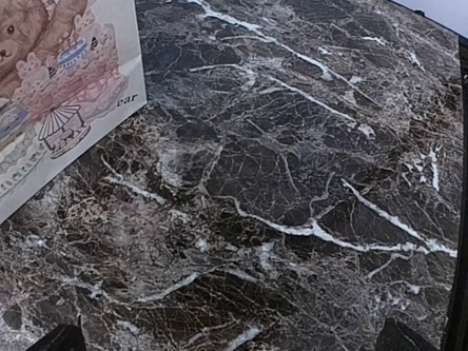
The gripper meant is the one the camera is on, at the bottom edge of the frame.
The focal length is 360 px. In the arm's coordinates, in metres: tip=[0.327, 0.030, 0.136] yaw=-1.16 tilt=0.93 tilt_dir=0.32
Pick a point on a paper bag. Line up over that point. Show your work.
Paper bag: pixel (22, 71)
Spot straight below the gripper: (206, 344)
Gap right in the image ≈ -0.100 m
Gap up in the image ≈ 0.117 m
Image right, in the arm's axes = (cos(yaw), sin(yaw)) = (cos(-1.16), sin(-1.16)) = (0.399, -0.917)
Image up, in the arm's axes = (-sin(yaw), cos(yaw)) = (0.917, 0.399)
Move = gap right × image right + gap up × image up = -0.100 × (0.399, -0.917) + 0.117 × (0.917, 0.399) = (0.067, 0.138) m
Target = tip + move = (0.327, 0.030) + (0.067, 0.138) = (0.394, 0.168) m
Length of the move = √(0.067² + 0.138²) = 0.153 m
Lined up before the move (within 0.02 m)? 0.153 ≥ 0.02, so no
